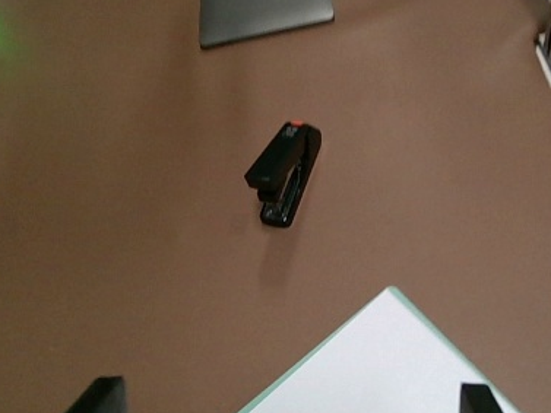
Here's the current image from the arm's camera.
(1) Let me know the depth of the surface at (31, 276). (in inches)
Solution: Somewhere near 28.7 inches.
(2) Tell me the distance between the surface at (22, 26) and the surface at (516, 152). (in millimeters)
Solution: I'd say 865 millimeters.
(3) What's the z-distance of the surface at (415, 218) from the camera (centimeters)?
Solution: Around 63.3 centimeters.
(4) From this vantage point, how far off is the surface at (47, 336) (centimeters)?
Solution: It's about 67.4 centimeters away.
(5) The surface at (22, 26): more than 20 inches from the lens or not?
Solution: yes
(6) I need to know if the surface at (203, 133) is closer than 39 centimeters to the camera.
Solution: no
